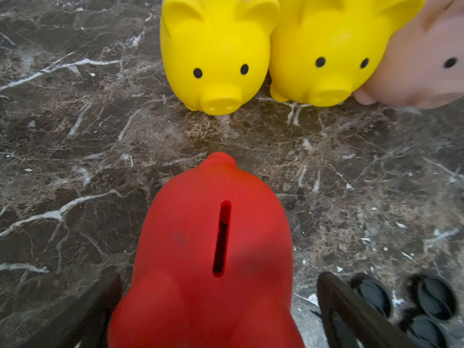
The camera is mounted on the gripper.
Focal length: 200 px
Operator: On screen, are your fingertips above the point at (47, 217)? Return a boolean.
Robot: False.
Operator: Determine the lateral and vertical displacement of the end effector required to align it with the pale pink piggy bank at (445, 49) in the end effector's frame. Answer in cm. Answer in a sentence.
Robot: It's 18.1 centimetres right and 9.9 centimetres up in the gripper's frame.
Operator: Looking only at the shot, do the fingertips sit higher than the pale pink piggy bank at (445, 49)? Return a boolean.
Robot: False.
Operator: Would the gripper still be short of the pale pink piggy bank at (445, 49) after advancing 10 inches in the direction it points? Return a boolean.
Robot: false
